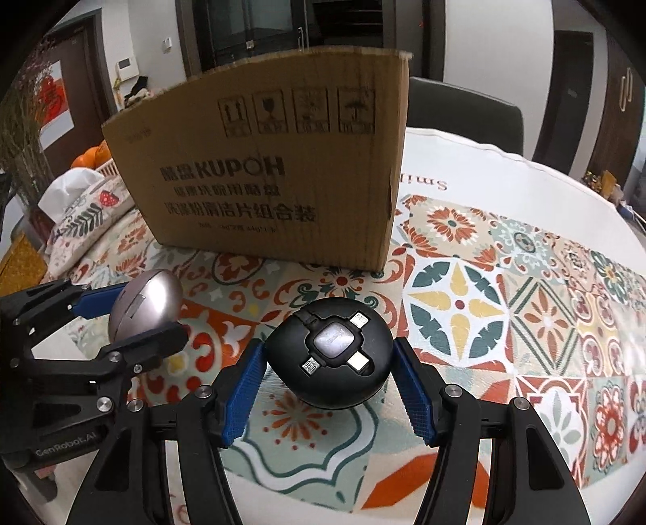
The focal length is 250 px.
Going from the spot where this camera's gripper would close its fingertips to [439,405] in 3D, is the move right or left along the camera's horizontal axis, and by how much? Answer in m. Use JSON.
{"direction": "right", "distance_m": 0.036}

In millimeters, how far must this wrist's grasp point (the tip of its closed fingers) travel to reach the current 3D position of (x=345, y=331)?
29

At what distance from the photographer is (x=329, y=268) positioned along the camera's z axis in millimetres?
192

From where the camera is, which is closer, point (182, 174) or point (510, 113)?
point (182, 174)

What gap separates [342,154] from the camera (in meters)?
0.114

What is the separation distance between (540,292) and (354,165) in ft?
0.641

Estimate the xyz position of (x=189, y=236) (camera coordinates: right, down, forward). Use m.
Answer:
(-0.123, -0.038, 0.198)

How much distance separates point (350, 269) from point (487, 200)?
8.25 inches

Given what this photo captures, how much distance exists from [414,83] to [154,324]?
2.450ft

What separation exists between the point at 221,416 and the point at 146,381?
12.2 centimetres

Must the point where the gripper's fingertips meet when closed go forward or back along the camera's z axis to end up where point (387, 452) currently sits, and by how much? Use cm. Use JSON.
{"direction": "back", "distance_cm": 2.2}

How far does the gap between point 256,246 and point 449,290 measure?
0.501 feet

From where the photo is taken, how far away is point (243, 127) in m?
0.110

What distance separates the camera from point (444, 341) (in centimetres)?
14.7

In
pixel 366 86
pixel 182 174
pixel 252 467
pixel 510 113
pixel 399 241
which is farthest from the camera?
pixel 510 113

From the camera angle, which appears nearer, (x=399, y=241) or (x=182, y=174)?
(x=182, y=174)

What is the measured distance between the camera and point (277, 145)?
0.116m

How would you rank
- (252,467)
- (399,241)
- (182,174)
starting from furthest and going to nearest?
(399,241) > (182,174) > (252,467)

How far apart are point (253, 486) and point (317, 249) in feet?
0.524

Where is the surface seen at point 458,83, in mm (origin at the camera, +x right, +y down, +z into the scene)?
(633, -933, 791)

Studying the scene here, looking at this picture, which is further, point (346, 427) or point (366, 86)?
point (346, 427)

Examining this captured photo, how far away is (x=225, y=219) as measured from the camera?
17.2 centimetres

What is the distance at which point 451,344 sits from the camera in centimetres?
14.5

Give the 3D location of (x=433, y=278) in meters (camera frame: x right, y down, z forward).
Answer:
(0.082, 0.000, 0.180)

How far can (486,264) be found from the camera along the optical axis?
0.186 metres

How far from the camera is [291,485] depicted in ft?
0.320

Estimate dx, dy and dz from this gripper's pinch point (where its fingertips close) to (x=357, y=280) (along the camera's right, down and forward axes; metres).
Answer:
(0.022, -0.035, 0.054)
